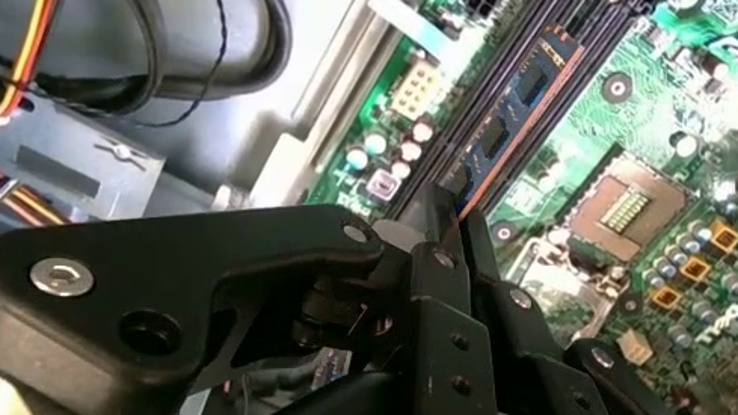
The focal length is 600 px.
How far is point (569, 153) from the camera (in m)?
0.244
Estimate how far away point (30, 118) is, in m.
0.186
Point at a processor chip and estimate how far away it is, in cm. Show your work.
Location: (625, 207)
Opposite edges: (601, 248), (652, 171)
Apparent size = sqrt((652 - 601)^2 + (248 - 171)^2) = 92 px
True size ≈ 3.9 cm
Depth = focal length * true size / apparent size = 600 * 3.9 / 92 = 25.4 cm
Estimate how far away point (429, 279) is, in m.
0.114
